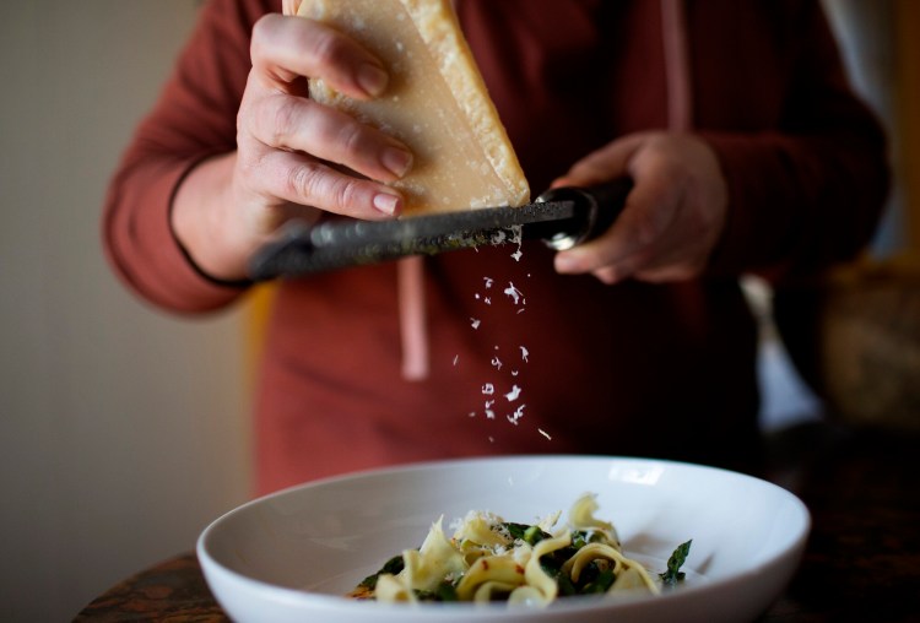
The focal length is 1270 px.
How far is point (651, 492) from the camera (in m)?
0.706
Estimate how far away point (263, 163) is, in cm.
62.4
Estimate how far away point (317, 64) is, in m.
0.582
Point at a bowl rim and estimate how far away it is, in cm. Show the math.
Pixel: (494, 611)
Edges: (195, 547), (808, 532)
Size in pixels = sqrt((808 - 195)^2 + (547 - 532)^2) = 613 px
Actual size ≈ 25.0 cm
Depth = focal length * actual size / size in pixels = 1270 * 25.0 / 613 = 51.8 cm
